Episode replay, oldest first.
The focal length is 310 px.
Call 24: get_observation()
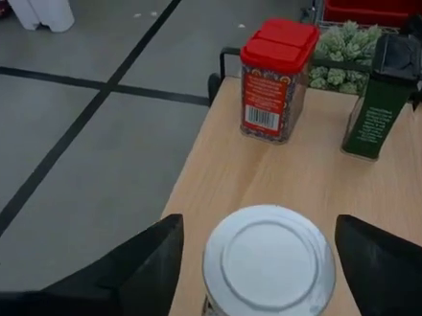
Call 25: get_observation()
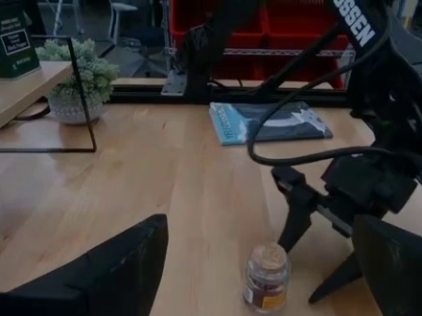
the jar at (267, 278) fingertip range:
6in
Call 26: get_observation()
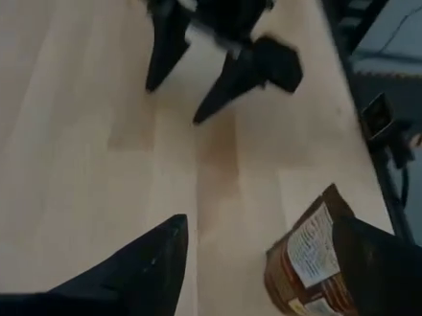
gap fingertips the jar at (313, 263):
4in
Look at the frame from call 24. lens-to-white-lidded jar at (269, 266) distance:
4in
